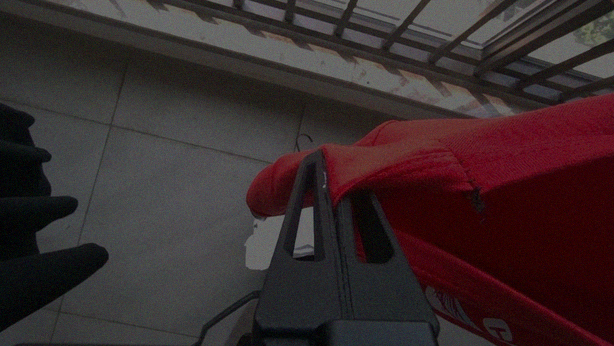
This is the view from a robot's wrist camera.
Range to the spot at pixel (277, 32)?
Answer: Roughly 89.6 centimeters.
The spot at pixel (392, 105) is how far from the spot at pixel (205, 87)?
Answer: ~63.0 centimeters
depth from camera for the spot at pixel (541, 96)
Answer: Estimated at 95.8 centimeters.
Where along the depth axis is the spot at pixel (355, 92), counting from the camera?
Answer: I'd say 100.4 centimeters.
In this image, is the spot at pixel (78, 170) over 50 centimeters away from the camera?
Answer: Yep.
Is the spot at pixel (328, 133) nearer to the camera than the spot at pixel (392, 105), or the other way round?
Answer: The spot at pixel (392, 105) sits closer.
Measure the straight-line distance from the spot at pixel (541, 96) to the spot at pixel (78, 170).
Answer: Approximately 144.0 centimeters.
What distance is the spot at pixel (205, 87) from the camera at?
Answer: The spot at pixel (205, 87) sits about 116.3 centimeters away.
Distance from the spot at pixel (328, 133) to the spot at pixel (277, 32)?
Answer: Roughly 42.5 centimeters in a straight line.
